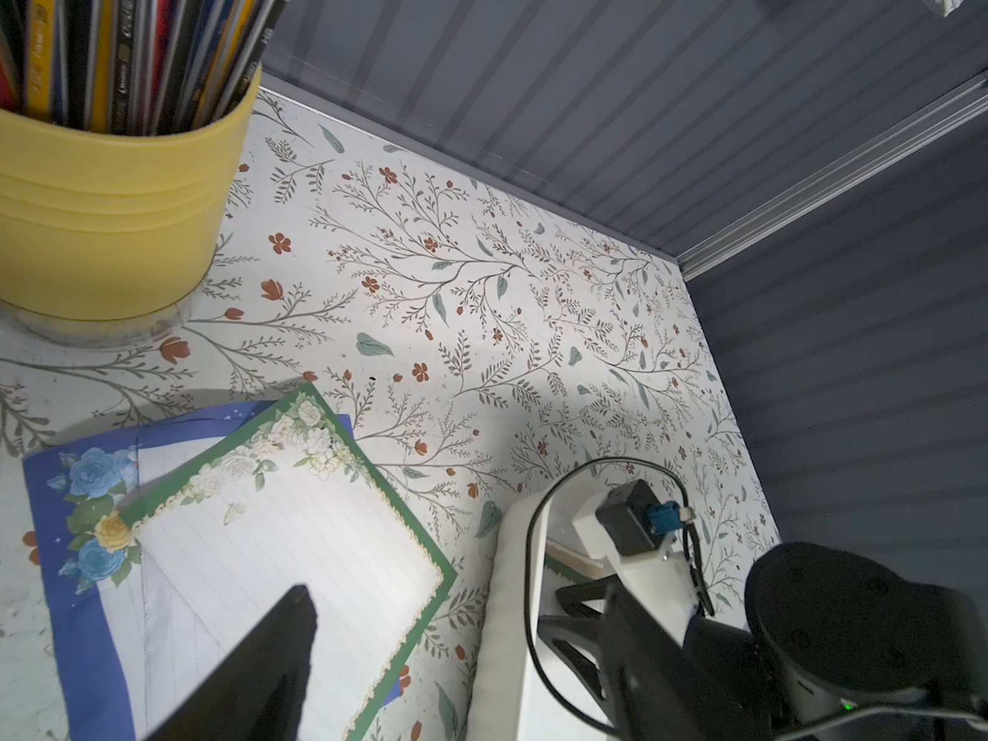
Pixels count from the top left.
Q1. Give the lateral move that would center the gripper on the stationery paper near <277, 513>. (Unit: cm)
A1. left: 10.4cm

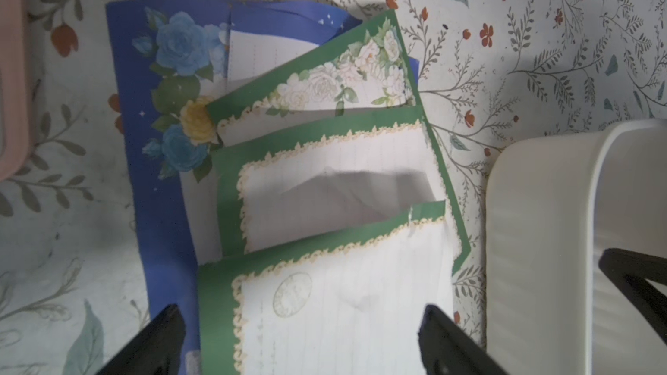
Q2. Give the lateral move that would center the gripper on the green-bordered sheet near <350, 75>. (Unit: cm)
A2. right: 2.5cm

